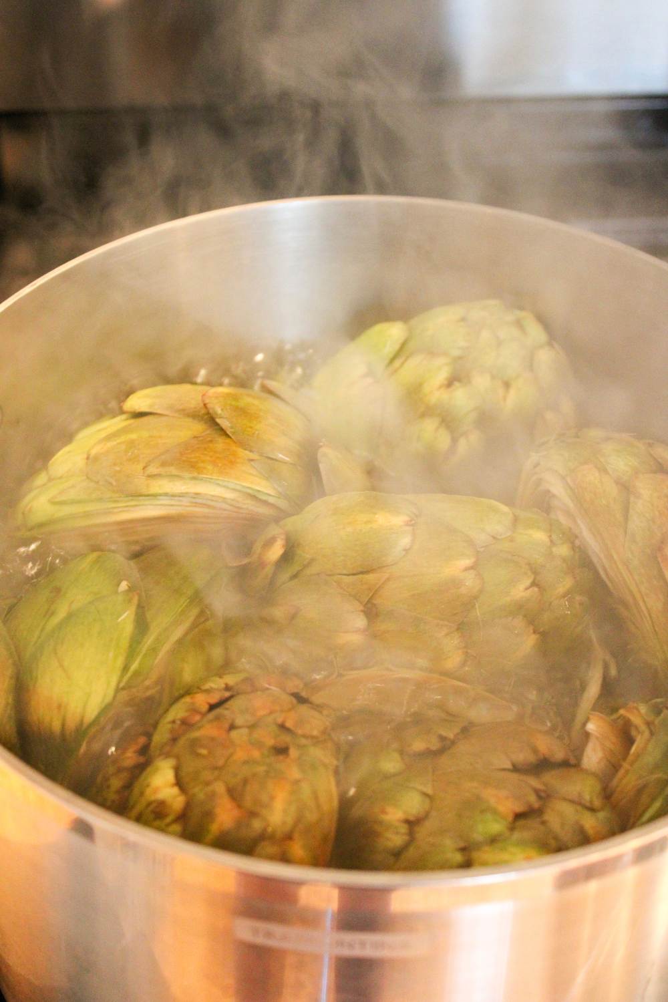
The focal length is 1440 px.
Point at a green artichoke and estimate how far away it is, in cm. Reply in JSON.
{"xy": [435, 591], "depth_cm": 45.8}
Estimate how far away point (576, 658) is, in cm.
46.5
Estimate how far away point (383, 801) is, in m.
0.398
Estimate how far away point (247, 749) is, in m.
0.398
